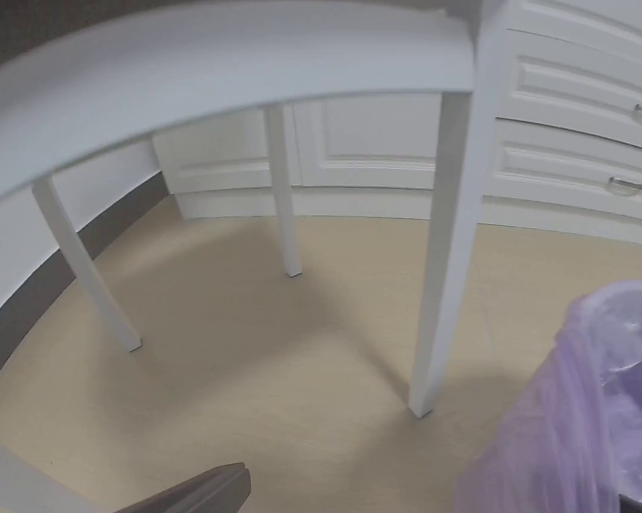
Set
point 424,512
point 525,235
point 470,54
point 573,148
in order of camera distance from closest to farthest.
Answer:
point 470,54 → point 424,512 → point 573,148 → point 525,235

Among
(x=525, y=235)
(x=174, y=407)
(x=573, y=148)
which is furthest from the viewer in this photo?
(x=525, y=235)

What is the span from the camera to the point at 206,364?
0.47m

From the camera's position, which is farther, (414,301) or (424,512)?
(414,301)

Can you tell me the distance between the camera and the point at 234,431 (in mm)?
363

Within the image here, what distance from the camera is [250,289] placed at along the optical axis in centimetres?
61.1

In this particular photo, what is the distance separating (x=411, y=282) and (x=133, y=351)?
528 millimetres

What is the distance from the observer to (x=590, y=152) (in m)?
0.54

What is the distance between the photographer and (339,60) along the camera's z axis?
117 mm

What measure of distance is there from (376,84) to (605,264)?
0.77 metres

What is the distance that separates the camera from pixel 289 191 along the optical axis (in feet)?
1.77

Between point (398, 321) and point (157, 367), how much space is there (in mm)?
408

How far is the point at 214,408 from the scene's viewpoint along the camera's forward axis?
1.301 ft

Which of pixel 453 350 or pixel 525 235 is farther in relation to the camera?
pixel 525 235

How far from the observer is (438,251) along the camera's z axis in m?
0.22

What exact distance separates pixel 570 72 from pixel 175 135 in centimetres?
91.7

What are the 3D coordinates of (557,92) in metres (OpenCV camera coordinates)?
(0.459, -0.367, 0.500)

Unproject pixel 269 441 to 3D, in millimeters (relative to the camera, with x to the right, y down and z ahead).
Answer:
(-73, 224, 346)

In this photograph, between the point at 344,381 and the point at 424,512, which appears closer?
the point at 424,512

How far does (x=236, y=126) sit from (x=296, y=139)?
151 millimetres

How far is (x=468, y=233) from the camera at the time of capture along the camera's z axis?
20.5 cm

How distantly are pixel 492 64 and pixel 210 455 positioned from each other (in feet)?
1.54

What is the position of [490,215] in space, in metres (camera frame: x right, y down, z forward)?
(0.420, -0.117, 0.717)
